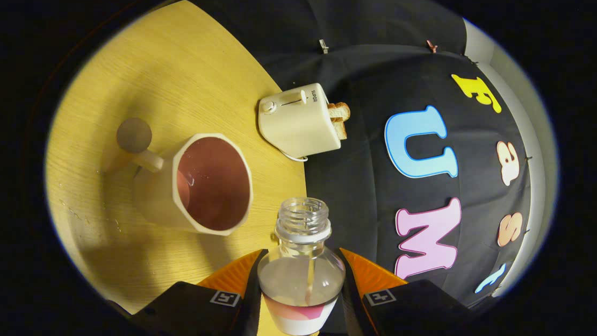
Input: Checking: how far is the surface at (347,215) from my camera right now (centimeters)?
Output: It's roughly 59 cm from the lens.
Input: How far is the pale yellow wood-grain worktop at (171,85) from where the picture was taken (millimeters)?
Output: 173 mm or so.
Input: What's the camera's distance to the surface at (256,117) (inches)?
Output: Around 16 in.
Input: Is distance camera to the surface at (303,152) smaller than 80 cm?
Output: yes
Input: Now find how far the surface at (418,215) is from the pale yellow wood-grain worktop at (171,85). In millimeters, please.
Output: They're about 772 mm apart.
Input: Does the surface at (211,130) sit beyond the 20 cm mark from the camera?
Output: yes
